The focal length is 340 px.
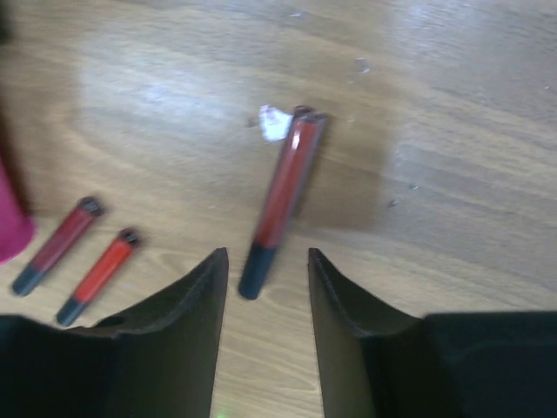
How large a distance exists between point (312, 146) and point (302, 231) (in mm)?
47

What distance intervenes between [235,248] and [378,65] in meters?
0.111

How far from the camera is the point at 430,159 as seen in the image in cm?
13.9

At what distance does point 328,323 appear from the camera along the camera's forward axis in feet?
0.251

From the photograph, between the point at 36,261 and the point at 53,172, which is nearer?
the point at 53,172

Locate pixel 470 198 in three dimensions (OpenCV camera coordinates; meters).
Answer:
(0.081, -0.005, 0.144)

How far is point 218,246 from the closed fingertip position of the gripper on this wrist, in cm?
4.5

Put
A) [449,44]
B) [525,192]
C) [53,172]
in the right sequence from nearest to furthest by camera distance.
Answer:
1. [449,44]
2. [525,192]
3. [53,172]

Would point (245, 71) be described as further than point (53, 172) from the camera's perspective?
No

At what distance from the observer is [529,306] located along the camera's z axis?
16.6cm

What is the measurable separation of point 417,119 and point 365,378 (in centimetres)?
10.7

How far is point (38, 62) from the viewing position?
14.9 cm

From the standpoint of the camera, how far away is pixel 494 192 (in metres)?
0.141

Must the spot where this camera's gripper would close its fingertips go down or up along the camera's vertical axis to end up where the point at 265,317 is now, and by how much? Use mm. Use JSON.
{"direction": "down", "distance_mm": 45}

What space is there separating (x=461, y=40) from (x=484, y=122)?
3.1 centimetres

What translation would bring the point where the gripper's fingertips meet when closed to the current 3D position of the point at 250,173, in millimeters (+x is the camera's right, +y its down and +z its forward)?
(-8, -37, 9)

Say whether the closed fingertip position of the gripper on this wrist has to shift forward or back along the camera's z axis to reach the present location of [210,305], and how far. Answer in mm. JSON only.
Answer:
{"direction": "back", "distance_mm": 43}

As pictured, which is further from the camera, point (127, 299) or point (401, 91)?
point (127, 299)

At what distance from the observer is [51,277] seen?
22.6 cm

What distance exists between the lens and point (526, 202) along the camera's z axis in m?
0.140

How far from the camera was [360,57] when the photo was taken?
0.125 meters

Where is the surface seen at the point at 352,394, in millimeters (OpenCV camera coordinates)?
(13, 34, 63)

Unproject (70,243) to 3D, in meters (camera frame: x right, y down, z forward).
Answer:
(-0.120, 0.019, 0.193)

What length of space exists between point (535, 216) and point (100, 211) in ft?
0.688

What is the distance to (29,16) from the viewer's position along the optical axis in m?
0.140

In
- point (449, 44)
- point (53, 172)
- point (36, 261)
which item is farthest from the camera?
point (36, 261)

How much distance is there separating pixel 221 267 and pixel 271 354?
12.2 cm
